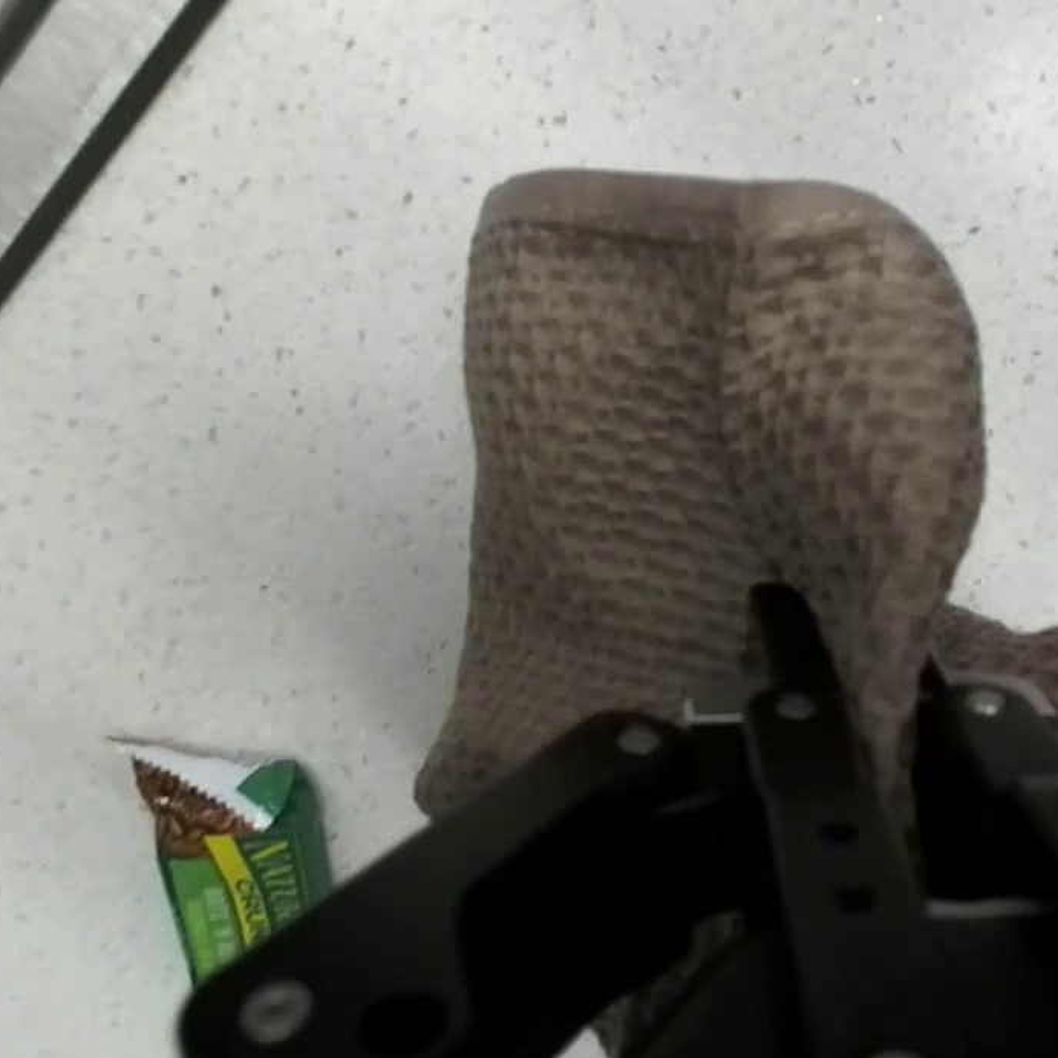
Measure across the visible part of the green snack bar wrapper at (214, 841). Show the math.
True size ~ 4.5 cm
Edge pixels: (158, 860), (317, 807)
Size in the image = sqrt((317 - 158)**2 + (860 - 807)**2) = 168 px
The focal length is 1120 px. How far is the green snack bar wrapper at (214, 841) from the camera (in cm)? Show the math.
Depth = focal length * true size / size in the image = 1120 * 4.5 / 168 = 30.0 cm
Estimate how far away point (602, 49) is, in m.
0.26
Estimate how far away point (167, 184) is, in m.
0.27
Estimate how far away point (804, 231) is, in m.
0.15
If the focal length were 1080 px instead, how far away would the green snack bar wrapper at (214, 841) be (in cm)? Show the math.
Depth = focal length * true size / size in the image = 1080 * 4.5 / 168 = 28.9 cm
